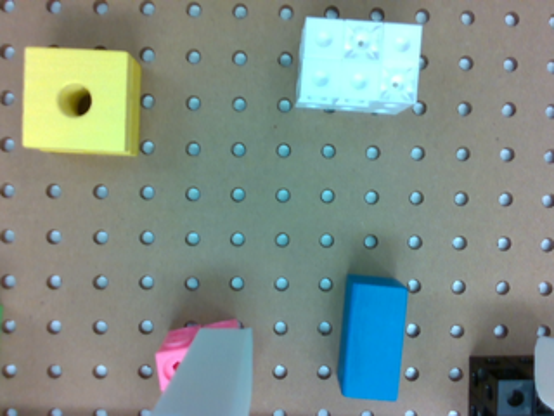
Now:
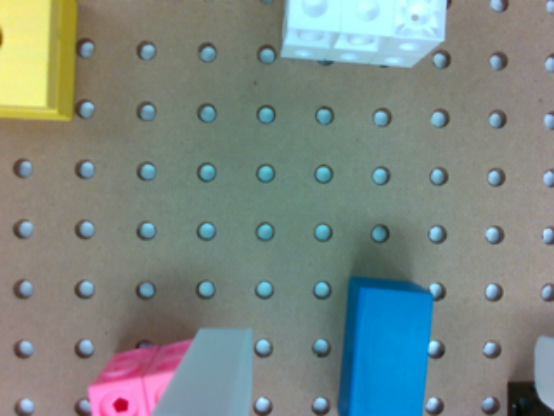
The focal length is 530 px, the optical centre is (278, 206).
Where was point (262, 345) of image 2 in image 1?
[279, 326]
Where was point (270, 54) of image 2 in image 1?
[287, 104]
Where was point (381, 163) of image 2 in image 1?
[372, 188]
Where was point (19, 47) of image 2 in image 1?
[105, 107]
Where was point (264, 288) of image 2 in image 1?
[281, 283]
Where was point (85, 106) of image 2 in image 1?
[147, 144]
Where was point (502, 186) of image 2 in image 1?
[466, 205]
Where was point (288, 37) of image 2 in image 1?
[300, 98]
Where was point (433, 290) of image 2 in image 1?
[411, 285]
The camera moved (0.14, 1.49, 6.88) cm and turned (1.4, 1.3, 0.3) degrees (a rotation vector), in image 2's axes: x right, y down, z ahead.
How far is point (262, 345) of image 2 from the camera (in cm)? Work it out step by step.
Match in image 1: (279, 326)
Lens distortion: small
With the camera's turn undone = (279, 326) rotated by (-1.4, -1.3, -0.3) degrees = (268, 340)
Shift in x = 268 - 262 = 6 px, too small to triangulate
Estimated depth ~ 22.7 cm
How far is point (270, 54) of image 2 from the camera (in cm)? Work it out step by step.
Match in image 1: (287, 104)
Lens distortion: small
With the camera's turn undone = (287, 104) rotated by (-1.4, -1.3, -0.3) degrees = (274, 117)
Shift in y = 117 - 54 = 63 px
Pixels from centre = 117 - 206 = -89 px
Depth = (focal length * move down - pixels from centre * move ahead) / shift = (530 * 1.49 - (-89) * 6.88) / 63 = (789.7 - (-612.32)) / 63 = 1402.02 / 63 = 22.3 cm
